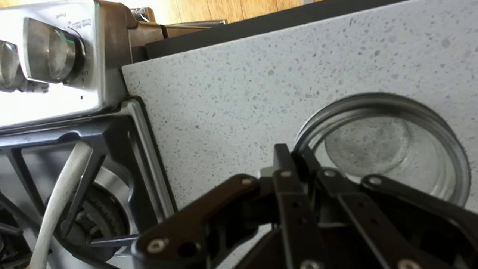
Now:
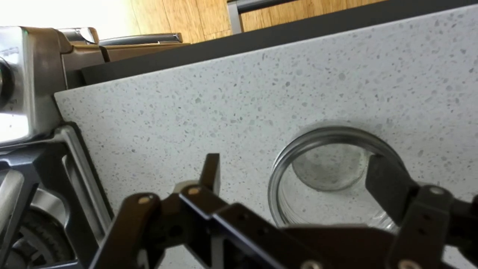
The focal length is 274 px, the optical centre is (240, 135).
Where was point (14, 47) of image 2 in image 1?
[87, 19]
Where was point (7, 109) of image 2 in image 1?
[78, 81]
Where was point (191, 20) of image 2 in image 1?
[233, 10]
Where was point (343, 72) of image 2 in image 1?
[448, 38]
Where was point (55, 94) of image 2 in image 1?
[122, 67]
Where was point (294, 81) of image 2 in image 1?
[385, 49]
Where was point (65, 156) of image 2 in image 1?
[129, 130]
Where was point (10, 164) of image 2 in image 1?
[80, 135]
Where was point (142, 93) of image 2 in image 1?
[211, 65]
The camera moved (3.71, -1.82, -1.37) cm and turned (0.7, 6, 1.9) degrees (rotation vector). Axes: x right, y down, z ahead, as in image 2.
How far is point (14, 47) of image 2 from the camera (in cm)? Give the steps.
In image 1: (87, 19)
Lens distortion: small
Without the rotation = (87, 19) rotated by (-0.7, -6, -1.9) degrees = (44, 21)
Parallax in x = 44 - 14 = 30 px
Pixels from centre = 44 - 240 = -196 px
Depth = (focal length · move right - pixels from centre · move ahead) / parallax = (274 · 3.71 - (-196) · (-1.37)) / 30 = (1016.54 - 268.52) / 30 = 748.02 / 30 = 24.9 cm
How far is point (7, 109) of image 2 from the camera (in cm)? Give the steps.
In image 1: (78, 81)
Lens distortion: small
Without the rotation = (78, 81) rotated by (-0.7, -6, -1.9) degrees = (35, 87)
Parallax in x = 35 - 7 = 28 px
Pixels from centre = 35 - 240 = -205 px
Depth = (focal length · move right - pixels from centre · move ahead) / parallax = (274 · 3.71 - (-205) · (-1.37)) / 28 = (1016.54 - 280.85) / 28 = 735.69 / 28 = 26.3 cm
